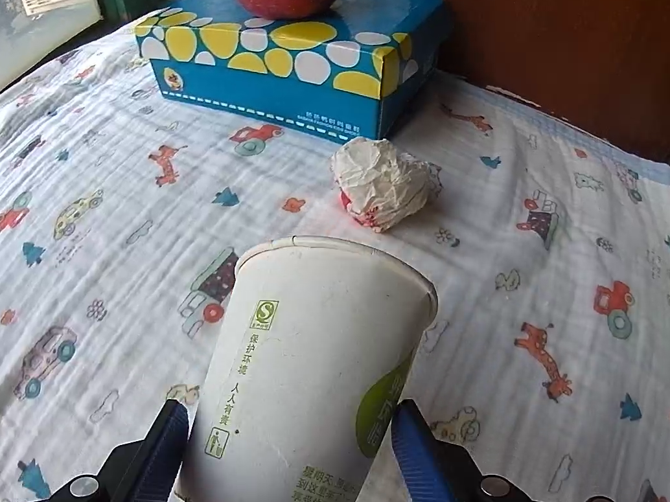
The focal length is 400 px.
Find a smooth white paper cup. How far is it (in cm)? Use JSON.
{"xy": [307, 379], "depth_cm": 10.0}
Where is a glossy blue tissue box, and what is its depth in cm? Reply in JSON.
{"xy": [288, 59], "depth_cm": 22.6}
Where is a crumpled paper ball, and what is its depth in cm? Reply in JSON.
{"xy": [381, 192], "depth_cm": 21.0}
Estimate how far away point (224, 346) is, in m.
0.115
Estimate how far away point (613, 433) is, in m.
0.158
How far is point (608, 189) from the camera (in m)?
0.241
